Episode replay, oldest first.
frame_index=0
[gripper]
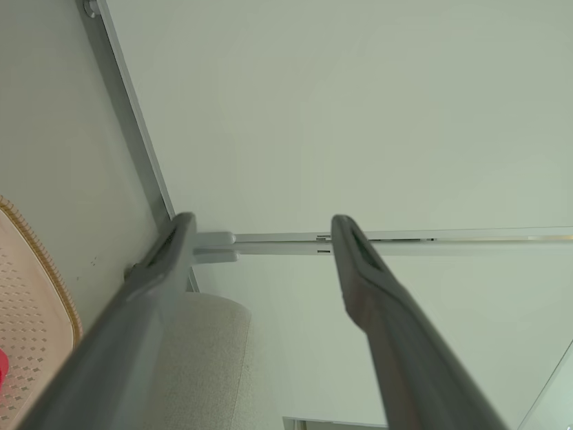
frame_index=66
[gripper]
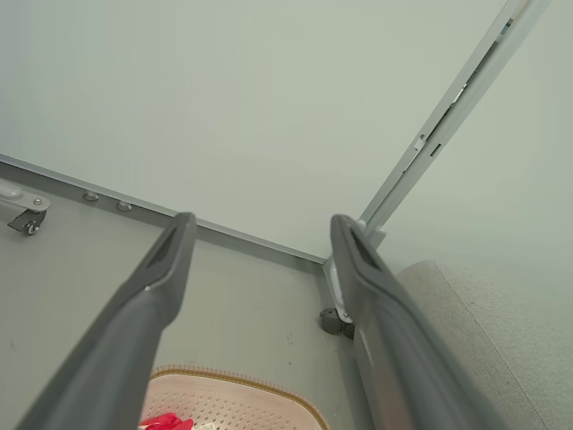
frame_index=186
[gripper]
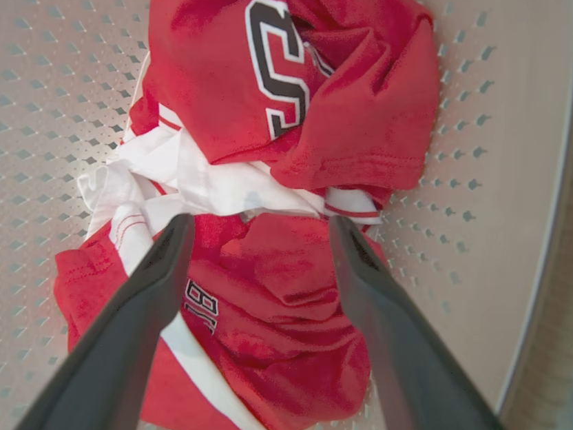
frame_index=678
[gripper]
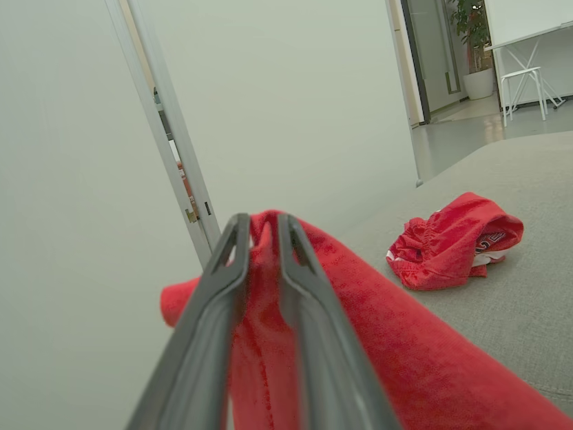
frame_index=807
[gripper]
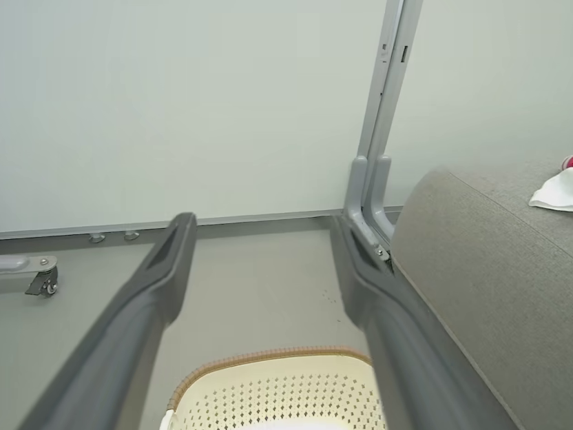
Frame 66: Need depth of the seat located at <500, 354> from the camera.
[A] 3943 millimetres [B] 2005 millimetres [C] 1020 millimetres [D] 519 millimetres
D
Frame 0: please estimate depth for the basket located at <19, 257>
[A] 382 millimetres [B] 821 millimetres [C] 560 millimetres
A
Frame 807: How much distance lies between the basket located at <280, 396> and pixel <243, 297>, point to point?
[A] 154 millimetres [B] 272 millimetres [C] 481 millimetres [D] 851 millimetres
B
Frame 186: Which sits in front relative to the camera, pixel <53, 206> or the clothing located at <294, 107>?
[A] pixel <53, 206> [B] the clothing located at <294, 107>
B
